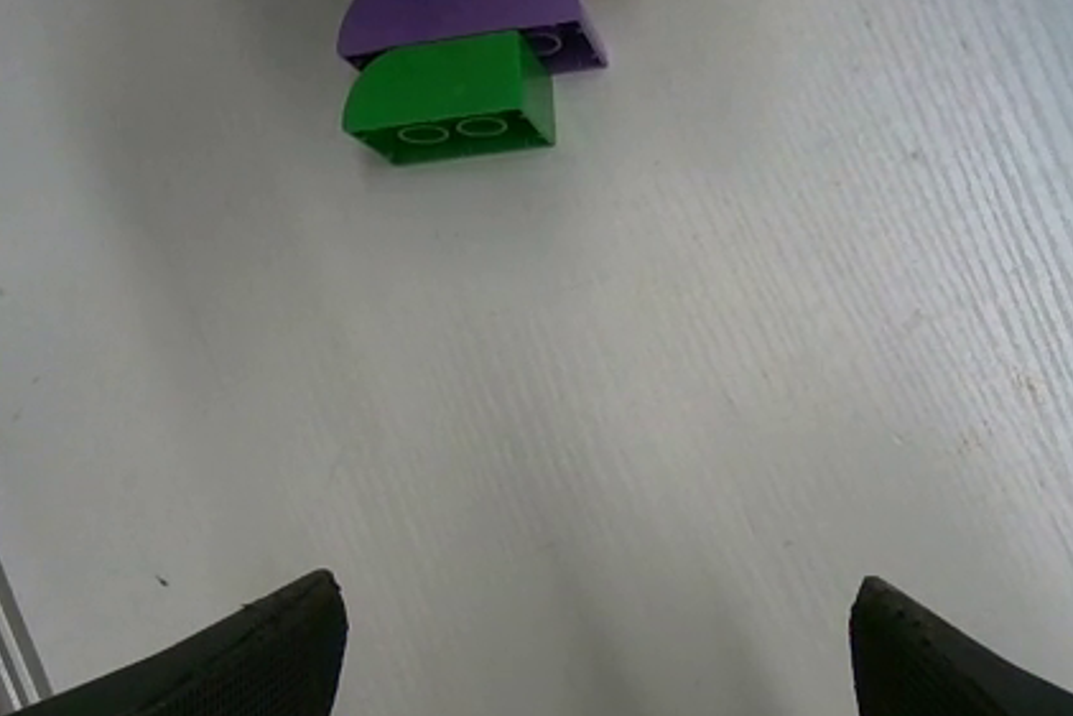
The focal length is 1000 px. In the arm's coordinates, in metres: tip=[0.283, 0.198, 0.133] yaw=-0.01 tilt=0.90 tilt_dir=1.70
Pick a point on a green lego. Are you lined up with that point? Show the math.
Green lego: at (462, 98)
Spot straight below the gripper: (690, 550)
Error right in the image ≈ -0.053 m
Error up in the image ≈ 0.112 m
Image right, in the arm's axes = (cos(yaw), sin(yaw)) = (cos(-0.01), sin(-0.01)) = (1.000, -0.010)
Image up, in the arm's axes = (-sin(yaw), cos(yaw)) = (0.010, 1.000)
Move = error right × image right + error up × image up = -0.053 × (1.000, -0.010) + 0.112 × (0.010, 1.000) = (-0.052, 0.113) m
Target = tip + move = (0.283, 0.198) + (-0.052, 0.113) = (0.231, 0.311) m
Length of the move = √((-0.052)² + 0.113²) = 0.124 m
Lined up (within 0.02 m)? 0.124 ≥ 0.02, so no
